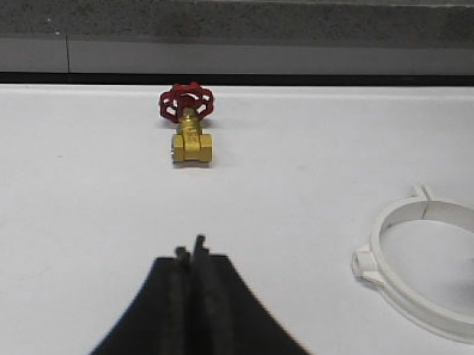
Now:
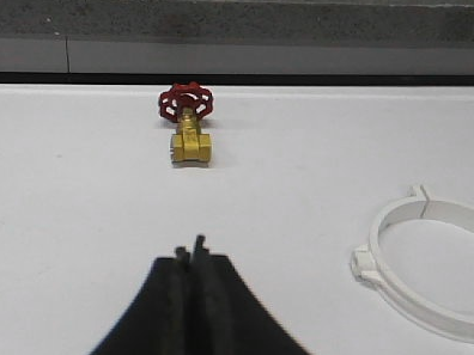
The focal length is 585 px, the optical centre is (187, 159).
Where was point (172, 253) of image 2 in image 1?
[172, 254]
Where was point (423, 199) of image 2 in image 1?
[424, 199]
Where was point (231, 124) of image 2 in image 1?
[232, 124]
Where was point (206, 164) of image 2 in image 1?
[207, 164]
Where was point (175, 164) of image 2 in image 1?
[175, 164]
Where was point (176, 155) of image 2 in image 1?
[177, 156]
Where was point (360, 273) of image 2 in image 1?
[362, 273]
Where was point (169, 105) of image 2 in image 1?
[170, 105]
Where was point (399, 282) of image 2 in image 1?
[400, 283]
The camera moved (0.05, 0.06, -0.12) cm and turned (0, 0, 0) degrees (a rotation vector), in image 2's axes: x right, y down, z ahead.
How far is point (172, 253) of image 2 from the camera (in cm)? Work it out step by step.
In image 1: (172, 254)
Lens distortion: small
With the camera's turn undone = (172, 254) rotated by (0, 0, 0) degrees = (172, 254)
Disparity in y = 254 - 253 = 1 px, too small to triangulate
Estimated depth ≈ 43.7 cm
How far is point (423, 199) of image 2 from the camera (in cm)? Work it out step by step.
In image 1: (424, 199)
Lens distortion: small
With the camera's turn undone = (424, 199) rotated by (0, 0, 0) degrees = (424, 199)
Disparity in x = 424 - 423 = 1 px, too small to triangulate
Estimated depth ≈ 47.8 cm
